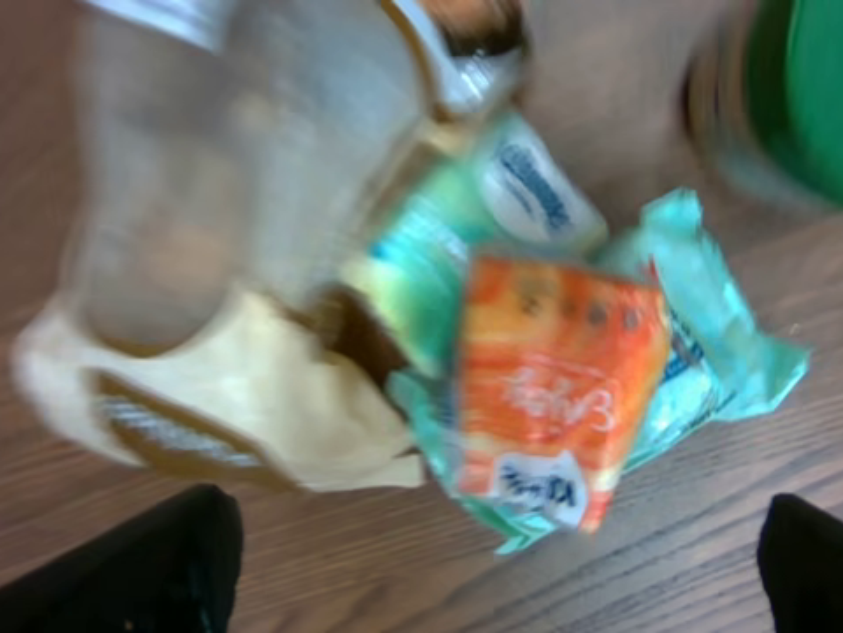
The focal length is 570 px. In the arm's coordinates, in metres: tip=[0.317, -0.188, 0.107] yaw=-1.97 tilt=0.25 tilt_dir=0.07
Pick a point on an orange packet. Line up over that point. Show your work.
Orange packet: pixel (566, 326)
Spot straight below the gripper: (517, 398)
Error right in the picture ≈ 0.012 m
Error up in the picture ≈ 0.020 m
Picture right, in the arm's axes = (cos(yaw), sin(yaw)) = (cos(-1.97), sin(-1.97)) = (-0.389, -0.921)
Picture up, in the arm's axes = (-sin(yaw), cos(yaw)) = (0.921, -0.389)
Move = error right × picture right + error up × picture up = 0.012 × (-0.389, -0.921) + 0.020 × (0.921, -0.389) = (0.014, -0.019) m
New position = tip + move = (0.317, -0.188) + (0.014, -0.019) = (0.331, -0.207) m
Distance to move = √(0.014² + (-0.019)²) = 0.024 m
Already lined up (within 0.02 m)? 0.024 ≥ 0.02, so no
